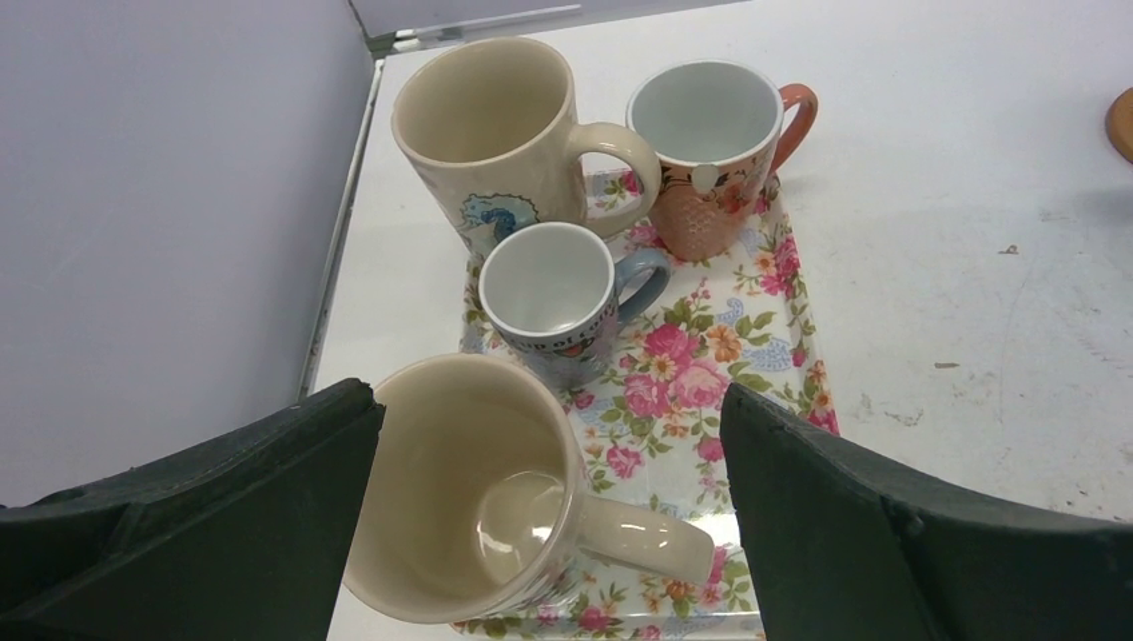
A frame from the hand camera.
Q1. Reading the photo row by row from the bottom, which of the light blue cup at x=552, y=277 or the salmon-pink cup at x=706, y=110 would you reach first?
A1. the light blue cup

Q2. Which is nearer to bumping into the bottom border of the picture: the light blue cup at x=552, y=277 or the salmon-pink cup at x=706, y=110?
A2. the light blue cup

